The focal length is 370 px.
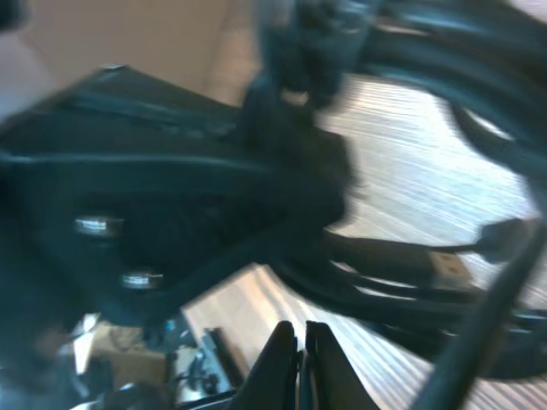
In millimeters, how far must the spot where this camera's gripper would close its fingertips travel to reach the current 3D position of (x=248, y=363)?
407

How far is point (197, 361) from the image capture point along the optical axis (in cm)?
51.8

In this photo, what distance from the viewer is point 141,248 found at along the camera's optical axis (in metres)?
0.096

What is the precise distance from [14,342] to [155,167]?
0.215 ft

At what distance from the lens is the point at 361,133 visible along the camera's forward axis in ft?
1.191

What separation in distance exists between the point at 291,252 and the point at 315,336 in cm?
2.2

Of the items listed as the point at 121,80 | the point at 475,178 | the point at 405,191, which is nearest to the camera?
the point at 121,80

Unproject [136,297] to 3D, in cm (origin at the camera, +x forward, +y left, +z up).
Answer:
(10.4, 3.7, -2.5)

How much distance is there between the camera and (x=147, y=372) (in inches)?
91.87

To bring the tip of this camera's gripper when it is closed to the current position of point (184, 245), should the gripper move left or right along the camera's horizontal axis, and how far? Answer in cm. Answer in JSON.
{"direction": "left", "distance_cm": 3.0}

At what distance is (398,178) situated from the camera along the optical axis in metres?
0.313

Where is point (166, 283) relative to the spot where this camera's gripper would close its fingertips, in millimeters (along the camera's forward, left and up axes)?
(7, 36, 14)

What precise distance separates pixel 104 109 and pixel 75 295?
0.051 meters

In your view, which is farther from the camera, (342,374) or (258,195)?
(258,195)

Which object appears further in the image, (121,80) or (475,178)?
(475,178)

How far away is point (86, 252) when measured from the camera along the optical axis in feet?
0.316

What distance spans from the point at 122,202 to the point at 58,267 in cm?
2.9

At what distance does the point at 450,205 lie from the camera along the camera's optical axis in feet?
0.873

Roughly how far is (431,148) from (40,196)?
27.5 cm

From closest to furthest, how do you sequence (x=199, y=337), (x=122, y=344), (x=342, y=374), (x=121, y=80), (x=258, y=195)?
(x=342, y=374) → (x=258, y=195) → (x=121, y=80) → (x=199, y=337) → (x=122, y=344)

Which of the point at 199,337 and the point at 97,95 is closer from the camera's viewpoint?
the point at 97,95

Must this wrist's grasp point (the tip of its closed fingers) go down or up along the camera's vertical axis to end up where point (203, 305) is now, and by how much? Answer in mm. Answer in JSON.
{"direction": "down", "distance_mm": 128}

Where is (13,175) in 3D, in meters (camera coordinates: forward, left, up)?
(0.083, 0.055, 0.006)

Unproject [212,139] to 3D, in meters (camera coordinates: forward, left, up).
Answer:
(0.091, 0.014, 0.016)

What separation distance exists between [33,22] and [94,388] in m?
2.049

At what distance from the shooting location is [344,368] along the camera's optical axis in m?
0.067

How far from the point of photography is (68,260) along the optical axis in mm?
98
